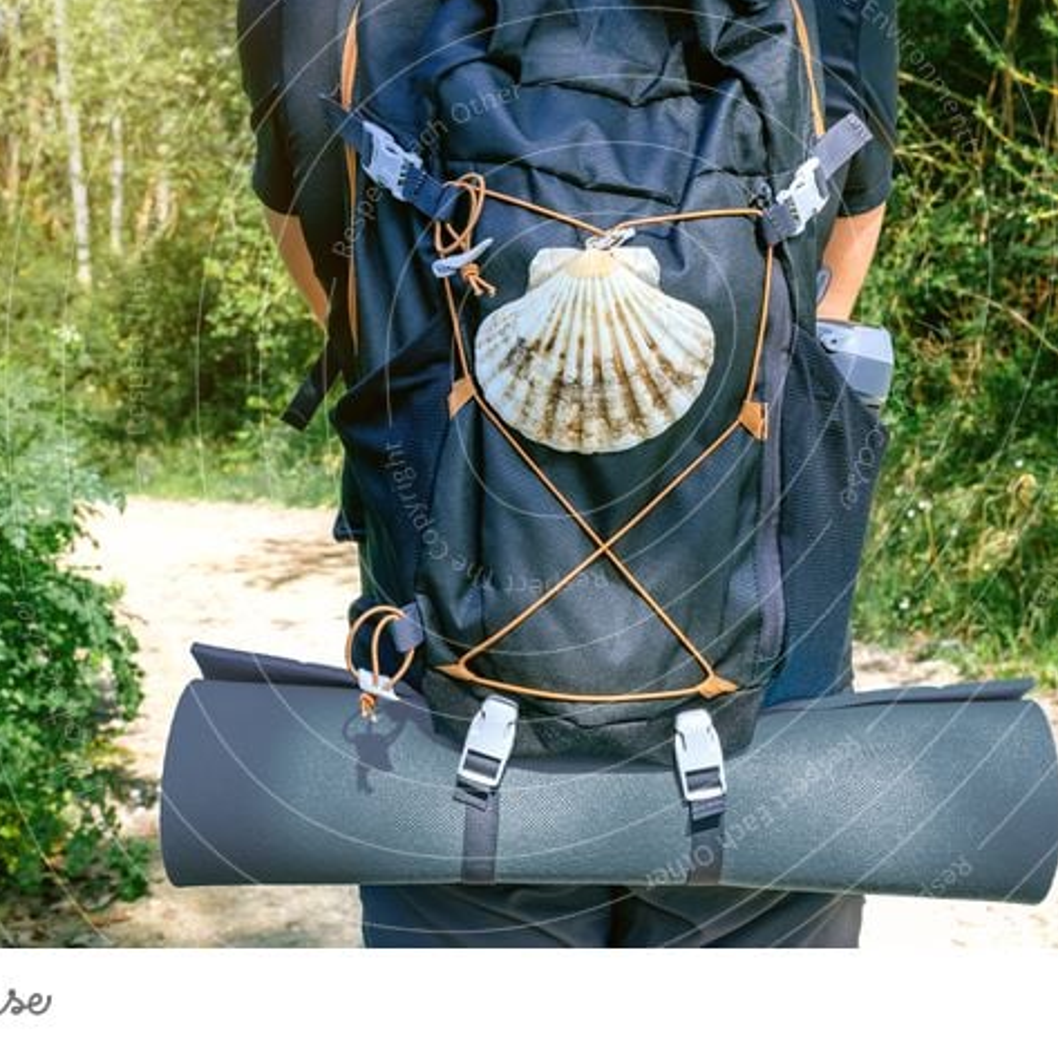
Looking at this photo, what's the depth of the black trousers seen at (605, 915)?
Answer:
Roughly 1.36 metres
How distant is the scallop shell seen at (593, 352) from the black trousers seen at (605, 915)?
Answer:
Roughly 0.39 metres
Does the rolled sleeping mat seen at (602, 815) lie beyond 3 metres of the camera? Yes or no?
Answer:
No
Where along the depth axis is the backpack seen at (587, 298), counting from the camera?
Answer:
Roughly 1.21 metres
What's the camera's distance to the scallop shell seen at (593, 352)?
Answer:
Roughly 1.21 metres
In three-dimensional space, how far apart are the surface at (777, 397) and the rolled sleeping mat seen at (602, 815)?
Answer:
Roughly 0.28 metres
Distance of the surface at (535, 569) from the lens?
Answer:
Roughly 1.23 metres
